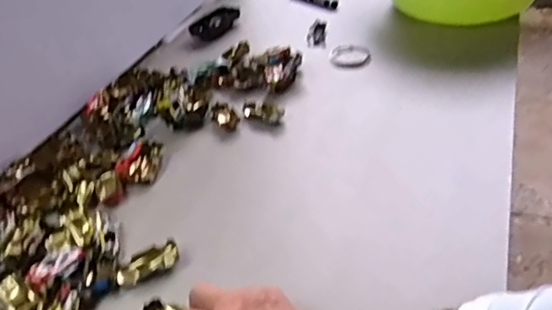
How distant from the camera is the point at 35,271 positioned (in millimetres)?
512

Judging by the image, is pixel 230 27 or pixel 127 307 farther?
pixel 230 27

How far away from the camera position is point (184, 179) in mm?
661

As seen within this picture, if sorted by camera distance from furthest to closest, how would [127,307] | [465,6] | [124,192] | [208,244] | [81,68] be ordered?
[81,68] > [465,6] > [124,192] > [208,244] > [127,307]

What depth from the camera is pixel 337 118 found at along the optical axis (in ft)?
2.46

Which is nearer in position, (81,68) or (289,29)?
(289,29)

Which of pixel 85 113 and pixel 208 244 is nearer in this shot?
pixel 208 244

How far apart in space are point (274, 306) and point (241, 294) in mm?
28

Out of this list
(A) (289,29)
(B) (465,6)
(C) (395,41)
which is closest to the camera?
(B) (465,6)

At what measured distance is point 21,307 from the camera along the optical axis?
52.4cm

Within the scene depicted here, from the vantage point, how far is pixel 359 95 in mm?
775

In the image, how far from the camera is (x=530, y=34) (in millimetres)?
2504

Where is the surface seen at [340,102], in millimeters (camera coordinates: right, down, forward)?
(90, -73, 765)

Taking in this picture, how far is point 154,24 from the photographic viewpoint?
4.140 feet

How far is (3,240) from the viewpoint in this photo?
0.58 meters

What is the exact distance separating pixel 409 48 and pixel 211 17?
1.142 ft

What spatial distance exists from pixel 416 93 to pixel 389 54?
19.4 cm

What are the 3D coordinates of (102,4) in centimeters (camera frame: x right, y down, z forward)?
(-39.7, -34.3, 125.4)

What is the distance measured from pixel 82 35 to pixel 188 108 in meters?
0.67

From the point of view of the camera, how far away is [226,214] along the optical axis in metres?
0.61

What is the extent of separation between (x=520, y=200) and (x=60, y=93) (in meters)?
1.28

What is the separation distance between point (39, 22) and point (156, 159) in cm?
77.4

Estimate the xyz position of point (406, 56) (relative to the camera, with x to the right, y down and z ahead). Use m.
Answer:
(0.223, -0.168, 0.940)
